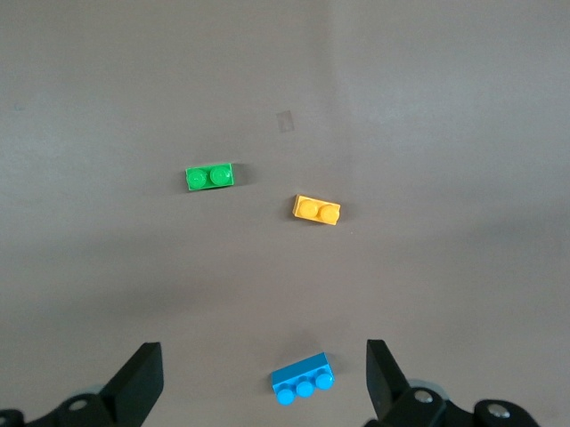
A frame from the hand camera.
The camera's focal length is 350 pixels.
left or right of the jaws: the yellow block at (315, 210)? right
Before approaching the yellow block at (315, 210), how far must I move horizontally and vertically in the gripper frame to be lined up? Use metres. right 0.050 and up 0.043
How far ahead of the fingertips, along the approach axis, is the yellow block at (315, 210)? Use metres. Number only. 0.334
